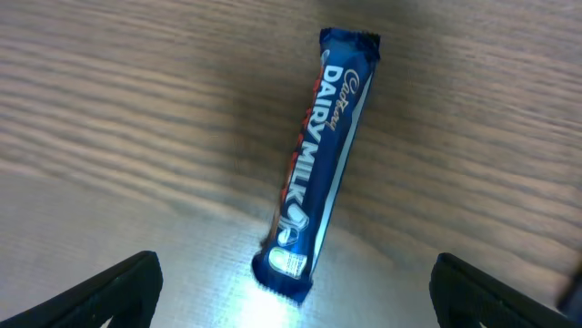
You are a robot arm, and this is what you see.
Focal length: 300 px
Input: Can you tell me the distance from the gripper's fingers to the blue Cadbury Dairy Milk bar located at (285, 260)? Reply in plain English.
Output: roughly 0.058 metres
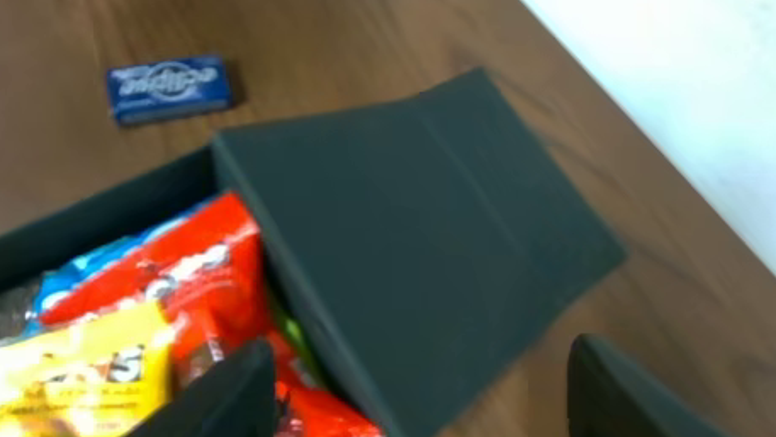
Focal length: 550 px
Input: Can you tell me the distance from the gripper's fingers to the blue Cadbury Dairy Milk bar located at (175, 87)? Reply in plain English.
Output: roughly 0.341 metres
